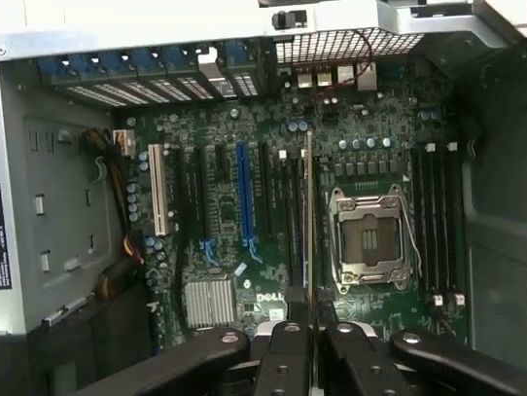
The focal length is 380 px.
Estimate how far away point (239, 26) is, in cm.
21.6
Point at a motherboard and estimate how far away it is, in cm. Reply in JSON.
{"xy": [221, 171], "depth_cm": 37.0}
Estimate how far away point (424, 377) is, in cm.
9.4
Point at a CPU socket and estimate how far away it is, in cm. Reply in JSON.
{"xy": [368, 237], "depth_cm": 36.9}
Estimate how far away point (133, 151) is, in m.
0.367
